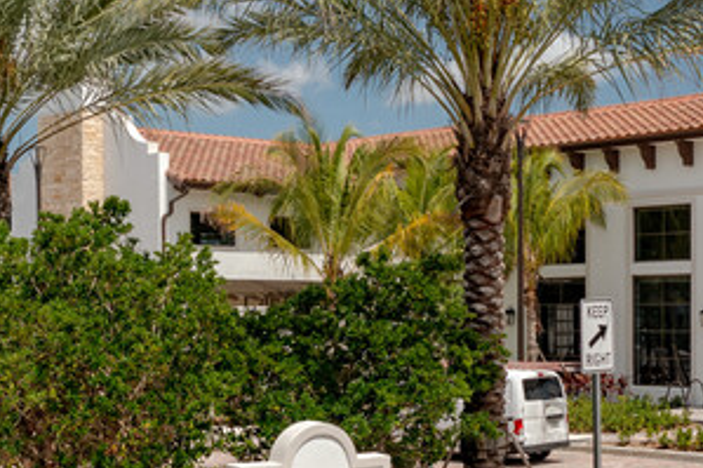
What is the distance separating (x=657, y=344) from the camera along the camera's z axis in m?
32.5

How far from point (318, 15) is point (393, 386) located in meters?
4.03

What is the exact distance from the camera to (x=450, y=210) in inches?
1186

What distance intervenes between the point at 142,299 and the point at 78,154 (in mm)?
27897

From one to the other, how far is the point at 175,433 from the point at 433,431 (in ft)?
8.48

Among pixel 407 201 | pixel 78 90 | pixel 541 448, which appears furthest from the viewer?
pixel 407 201

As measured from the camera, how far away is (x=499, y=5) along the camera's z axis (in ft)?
38.8

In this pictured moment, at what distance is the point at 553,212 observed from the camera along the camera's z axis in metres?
31.3

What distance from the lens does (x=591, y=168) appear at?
34152 mm

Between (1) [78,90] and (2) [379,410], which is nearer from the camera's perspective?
(2) [379,410]

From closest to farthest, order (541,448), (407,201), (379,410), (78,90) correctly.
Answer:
1. (379,410)
2. (78,90)
3. (541,448)
4. (407,201)

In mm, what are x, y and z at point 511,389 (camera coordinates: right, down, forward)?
(2416, 2361, 19563)

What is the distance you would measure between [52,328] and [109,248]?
1027 millimetres

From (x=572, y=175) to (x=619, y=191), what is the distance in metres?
1.29

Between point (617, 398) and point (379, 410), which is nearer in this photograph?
point (379, 410)

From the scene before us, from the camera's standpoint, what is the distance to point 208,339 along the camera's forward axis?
9.65m

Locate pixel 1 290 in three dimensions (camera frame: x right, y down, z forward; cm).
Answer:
(-259, 41, 929)

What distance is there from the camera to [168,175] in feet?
117

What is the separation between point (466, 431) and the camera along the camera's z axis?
11225mm

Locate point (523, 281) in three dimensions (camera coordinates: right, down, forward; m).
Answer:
(3.88, 1.09, 29.51)

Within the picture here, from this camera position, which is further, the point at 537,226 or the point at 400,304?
the point at 537,226

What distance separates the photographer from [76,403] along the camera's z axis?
887 cm

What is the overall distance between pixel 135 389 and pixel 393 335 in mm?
2606
